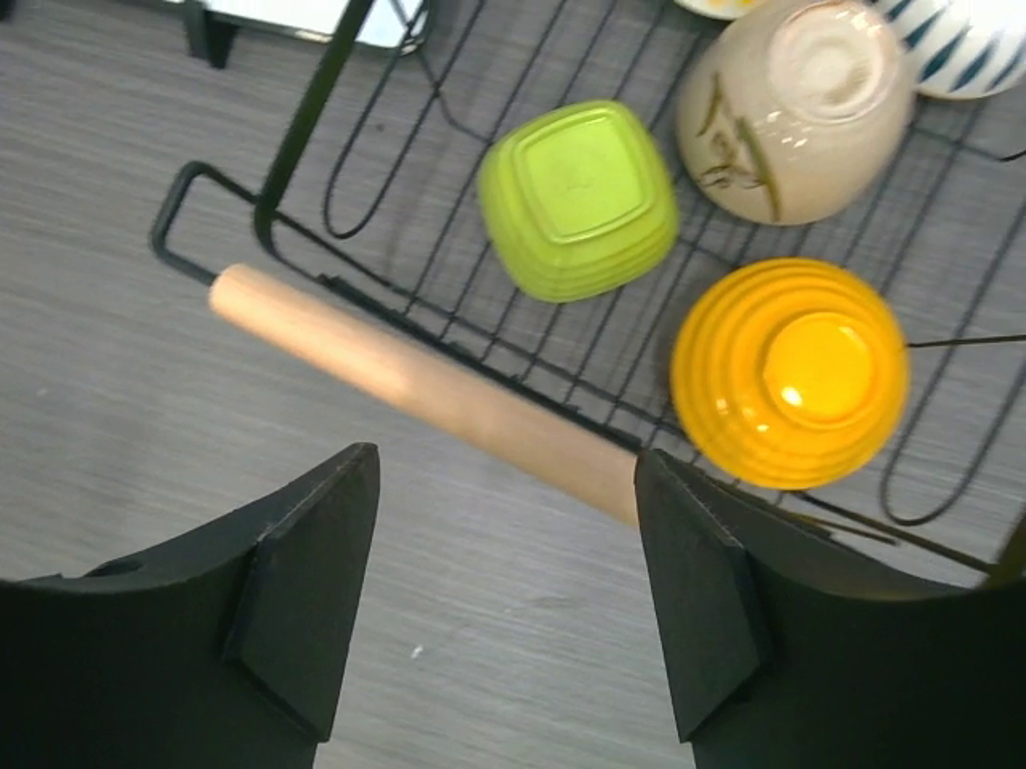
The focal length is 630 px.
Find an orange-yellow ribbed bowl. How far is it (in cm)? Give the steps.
Pixel: (789, 369)
Edges: (679, 339), (901, 408)
Span in the image = √((901 - 679)² + (408 - 339)²) = 232 px
Real span ≈ 11.5 cm
Depth = focal length · real span / span in the image = 630 · 11.5 / 232 = 31.2 cm
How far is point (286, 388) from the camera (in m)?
0.384
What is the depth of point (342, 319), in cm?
18.6
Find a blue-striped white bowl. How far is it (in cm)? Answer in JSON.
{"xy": [967, 44], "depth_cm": 31.1}
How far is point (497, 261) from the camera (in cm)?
37.9
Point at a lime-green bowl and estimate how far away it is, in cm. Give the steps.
Pixel: (574, 188)
Edges: (539, 117), (616, 286)
Span in the image = √((616 - 539)² + (286 - 117)²) = 186 px
Real span ≈ 9.4 cm
Depth = focal length · real span / span in the image = 630 · 9.4 / 186 = 31.8 cm
